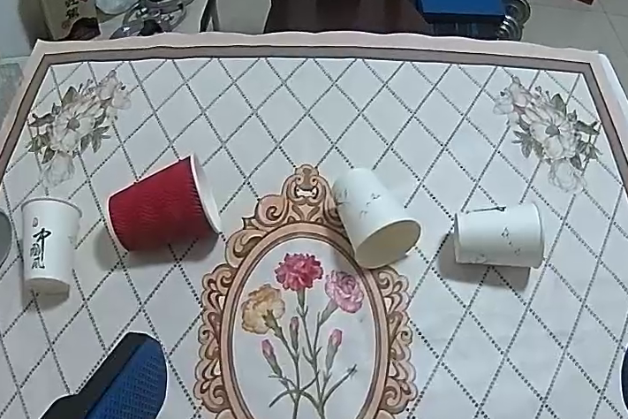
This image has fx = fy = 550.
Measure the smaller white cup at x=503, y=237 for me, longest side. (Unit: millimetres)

91

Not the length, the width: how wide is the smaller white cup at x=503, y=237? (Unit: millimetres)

60

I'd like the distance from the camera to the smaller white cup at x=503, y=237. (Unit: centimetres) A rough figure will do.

55

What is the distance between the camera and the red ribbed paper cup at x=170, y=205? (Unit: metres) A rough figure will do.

0.51

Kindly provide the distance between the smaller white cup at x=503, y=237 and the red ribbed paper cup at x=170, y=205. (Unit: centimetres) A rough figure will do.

34

